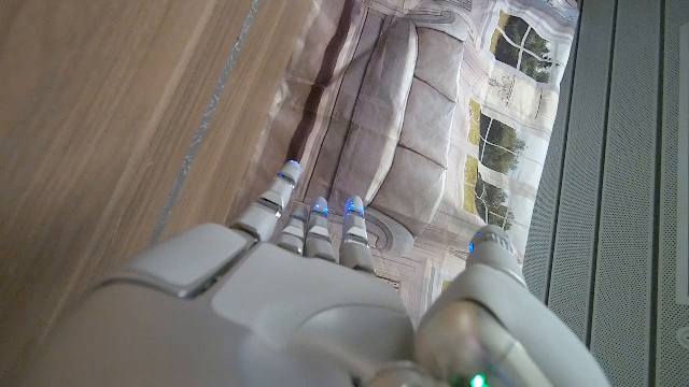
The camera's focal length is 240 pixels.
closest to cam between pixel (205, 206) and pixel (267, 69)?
pixel (205, 206)

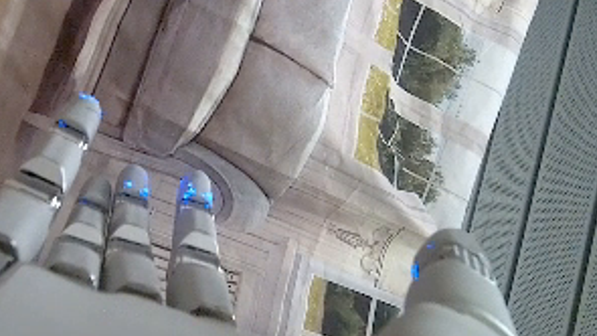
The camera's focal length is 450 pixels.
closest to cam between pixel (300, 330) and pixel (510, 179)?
pixel (300, 330)

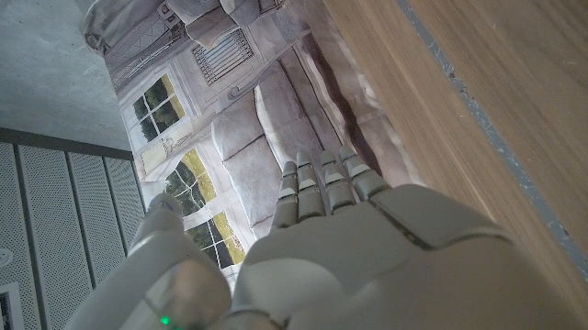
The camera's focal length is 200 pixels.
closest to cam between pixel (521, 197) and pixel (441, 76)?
pixel (521, 197)

